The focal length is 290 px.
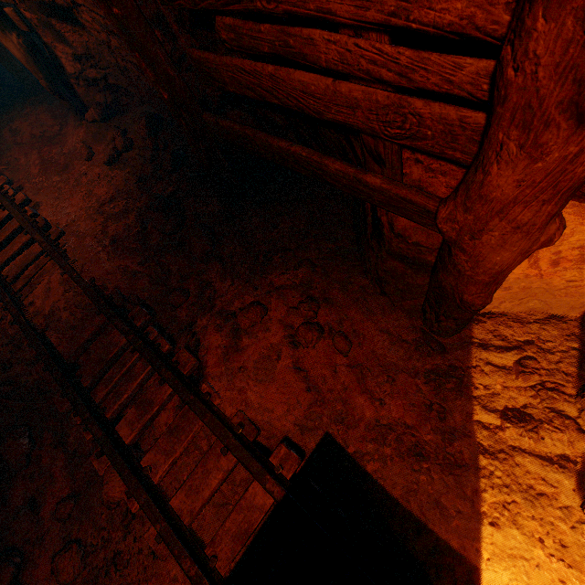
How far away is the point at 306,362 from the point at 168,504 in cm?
147

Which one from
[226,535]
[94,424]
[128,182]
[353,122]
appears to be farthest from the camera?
[128,182]

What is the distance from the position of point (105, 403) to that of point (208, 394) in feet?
3.43

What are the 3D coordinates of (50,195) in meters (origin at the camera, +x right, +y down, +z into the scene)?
(-3.74, -1.51, 4.53)

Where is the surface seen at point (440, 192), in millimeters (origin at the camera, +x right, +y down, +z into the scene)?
(884, -599, 1751)

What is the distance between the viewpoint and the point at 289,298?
2748mm

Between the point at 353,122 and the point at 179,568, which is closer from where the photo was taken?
the point at 353,122

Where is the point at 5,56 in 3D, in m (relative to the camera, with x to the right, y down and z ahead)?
(-5.50, -4.54, 5.62)

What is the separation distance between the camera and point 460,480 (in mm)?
1935

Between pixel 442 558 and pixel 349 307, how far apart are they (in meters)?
1.76

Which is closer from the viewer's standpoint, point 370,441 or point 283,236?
point 370,441

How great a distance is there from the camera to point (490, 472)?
1.94 meters

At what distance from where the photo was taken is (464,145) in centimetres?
127

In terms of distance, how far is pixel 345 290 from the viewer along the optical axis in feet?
8.84

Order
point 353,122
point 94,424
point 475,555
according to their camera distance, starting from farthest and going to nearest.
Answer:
point 94,424 > point 475,555 > point 353,122

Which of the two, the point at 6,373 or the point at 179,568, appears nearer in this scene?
the point at 179,568

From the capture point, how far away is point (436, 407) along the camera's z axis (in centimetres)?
219

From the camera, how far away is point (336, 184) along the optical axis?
2.09 meters

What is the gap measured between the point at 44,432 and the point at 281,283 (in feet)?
9.37

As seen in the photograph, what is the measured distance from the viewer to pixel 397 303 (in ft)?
8.25

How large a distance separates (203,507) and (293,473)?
0.71 meters

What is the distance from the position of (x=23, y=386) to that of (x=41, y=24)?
470 centimetres

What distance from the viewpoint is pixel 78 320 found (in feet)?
10.3
